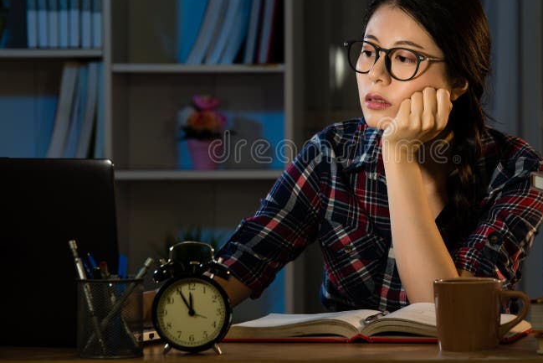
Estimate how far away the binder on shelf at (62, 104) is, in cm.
583.3
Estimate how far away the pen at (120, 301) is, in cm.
291.6
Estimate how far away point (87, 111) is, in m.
5.802
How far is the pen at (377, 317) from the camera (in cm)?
314.7
